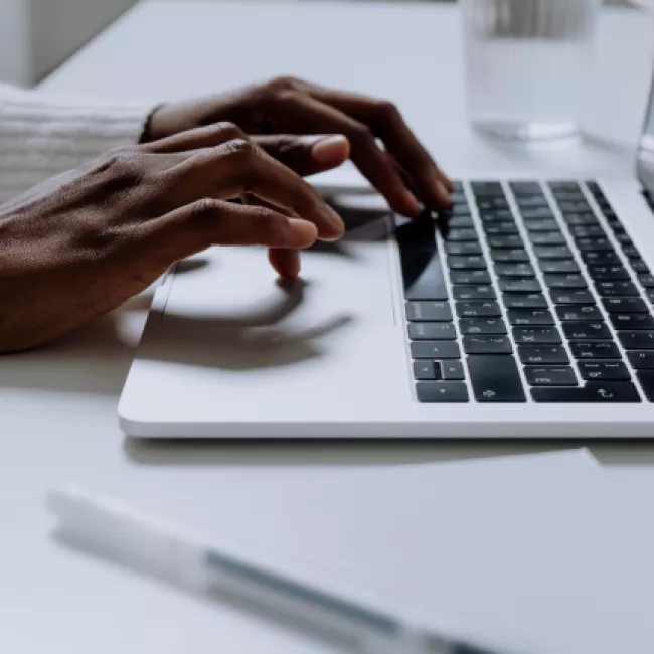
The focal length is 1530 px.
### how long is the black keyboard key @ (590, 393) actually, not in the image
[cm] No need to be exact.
around 3 cm

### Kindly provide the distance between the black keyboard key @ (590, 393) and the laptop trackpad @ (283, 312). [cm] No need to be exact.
It's about 12 cm.

